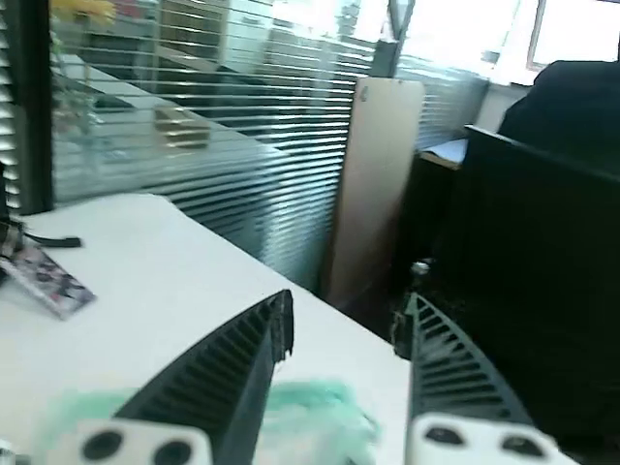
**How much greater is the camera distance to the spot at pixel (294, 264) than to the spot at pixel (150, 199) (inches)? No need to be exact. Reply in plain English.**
Measured from the camera, the spot at pixel (294, 264) sits behind the spot at pixel (150, 199) by 19 inches.

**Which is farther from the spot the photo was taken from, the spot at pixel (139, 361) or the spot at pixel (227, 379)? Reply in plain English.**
Of the spot at pixel (139, 361) and the spot at pixel (227, 379), the more distant from the viewpoint is the spot at pixel (139, 361).

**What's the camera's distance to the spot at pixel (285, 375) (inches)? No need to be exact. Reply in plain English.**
From where the picture was taken, the spot at pixel (285, 375) is about 18 inches away.

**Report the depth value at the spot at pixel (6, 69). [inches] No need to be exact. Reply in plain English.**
From the viewpoint of this photo, the spot at pixel (6, 69) is 21 inches away.

